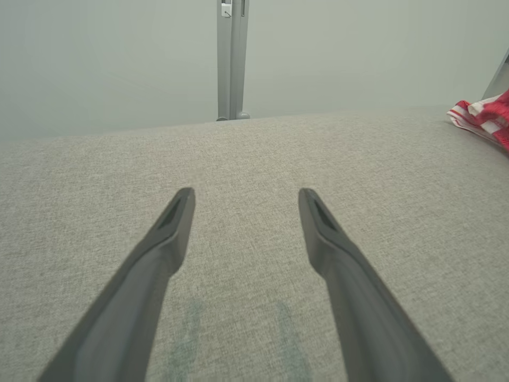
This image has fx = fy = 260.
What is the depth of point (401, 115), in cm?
38.7
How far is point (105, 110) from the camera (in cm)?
55.8
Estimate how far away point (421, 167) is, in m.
0.261
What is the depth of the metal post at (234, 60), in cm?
59.4
